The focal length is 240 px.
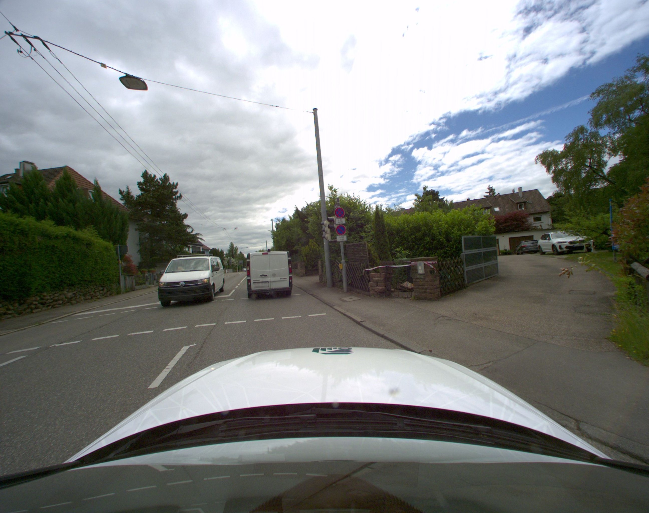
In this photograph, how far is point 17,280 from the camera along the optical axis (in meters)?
9.37

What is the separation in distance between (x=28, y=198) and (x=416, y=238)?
84.6 feet

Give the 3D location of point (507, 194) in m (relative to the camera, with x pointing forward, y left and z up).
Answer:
(46.54, -34.29, 11.42)

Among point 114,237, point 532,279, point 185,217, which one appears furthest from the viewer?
point 185,217

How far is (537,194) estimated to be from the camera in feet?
143

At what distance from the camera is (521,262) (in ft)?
46.7

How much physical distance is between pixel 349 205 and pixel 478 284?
676 cm

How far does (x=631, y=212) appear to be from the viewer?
4362 millimetres

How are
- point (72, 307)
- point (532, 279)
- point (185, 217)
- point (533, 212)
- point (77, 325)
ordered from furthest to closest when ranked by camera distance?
point (533, 212) → point (185, 217) → point (72, 307) → point (532, 279) → point (77, 325)

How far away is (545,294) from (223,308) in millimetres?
9281

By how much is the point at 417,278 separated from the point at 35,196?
26040 millimetres

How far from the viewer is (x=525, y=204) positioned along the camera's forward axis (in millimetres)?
42136

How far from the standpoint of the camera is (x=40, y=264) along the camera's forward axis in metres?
10.3

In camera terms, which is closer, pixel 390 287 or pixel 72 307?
pixel 390 287

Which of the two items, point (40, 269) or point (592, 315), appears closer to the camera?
point (592, 315)

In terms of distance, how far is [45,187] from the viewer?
17403 millimetres

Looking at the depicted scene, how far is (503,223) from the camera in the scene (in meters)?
37.5

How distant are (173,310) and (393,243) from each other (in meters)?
9.22

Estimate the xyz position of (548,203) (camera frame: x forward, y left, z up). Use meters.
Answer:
(40.65, -36.76, 8.57)

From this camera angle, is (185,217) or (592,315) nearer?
(592,315)

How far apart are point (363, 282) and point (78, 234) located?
580 inches

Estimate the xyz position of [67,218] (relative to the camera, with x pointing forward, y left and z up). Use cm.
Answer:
(1618, 1746, 244)

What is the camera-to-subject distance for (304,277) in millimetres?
18953
